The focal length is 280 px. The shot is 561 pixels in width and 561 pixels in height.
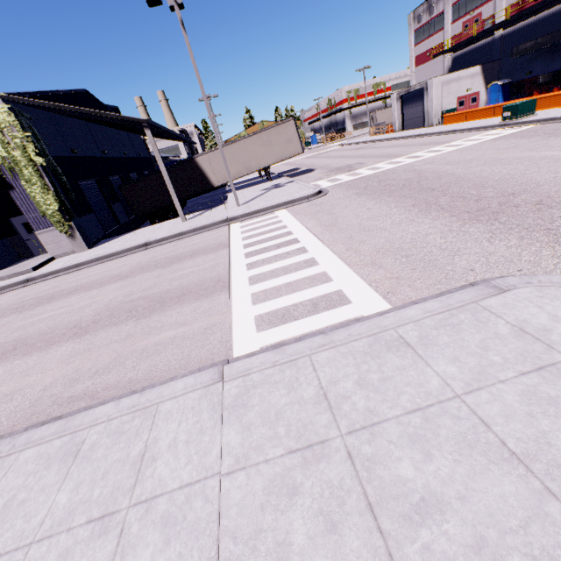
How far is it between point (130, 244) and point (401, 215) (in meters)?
12.9

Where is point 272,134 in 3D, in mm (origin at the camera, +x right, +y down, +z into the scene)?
(-683, -11967, 23000)

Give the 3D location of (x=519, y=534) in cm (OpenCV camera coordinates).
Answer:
(160, 170, 188)

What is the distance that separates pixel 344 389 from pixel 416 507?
49.3 inches

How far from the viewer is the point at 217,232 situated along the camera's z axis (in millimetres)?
13219

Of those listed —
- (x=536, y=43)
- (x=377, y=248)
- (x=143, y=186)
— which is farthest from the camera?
(x=536, y=43)

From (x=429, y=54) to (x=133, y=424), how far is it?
56.1 meters

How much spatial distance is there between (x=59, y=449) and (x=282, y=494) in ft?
9.86

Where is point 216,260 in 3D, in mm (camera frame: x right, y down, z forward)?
(-2189, -670, 9531)

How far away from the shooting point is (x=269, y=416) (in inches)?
125

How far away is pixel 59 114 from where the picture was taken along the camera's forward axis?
17.7 m

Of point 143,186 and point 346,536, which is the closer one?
point 346,536

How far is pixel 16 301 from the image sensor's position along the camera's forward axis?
11.4m

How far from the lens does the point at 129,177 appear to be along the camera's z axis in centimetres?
2650

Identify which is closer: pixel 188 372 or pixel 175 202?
pixel 188 372

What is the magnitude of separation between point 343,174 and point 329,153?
23397 millimetres

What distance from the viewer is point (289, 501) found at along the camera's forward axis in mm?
2383

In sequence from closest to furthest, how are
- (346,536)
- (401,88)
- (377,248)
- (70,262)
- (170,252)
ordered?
(346,536) < (377,248) < (170,252) < (70,262) < (401,88)

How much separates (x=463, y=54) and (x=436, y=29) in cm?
681

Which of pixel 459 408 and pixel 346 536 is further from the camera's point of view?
pixel 459 408

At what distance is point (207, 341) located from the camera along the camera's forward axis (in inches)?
209

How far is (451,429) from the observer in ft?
8.43

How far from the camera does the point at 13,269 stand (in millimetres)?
15422
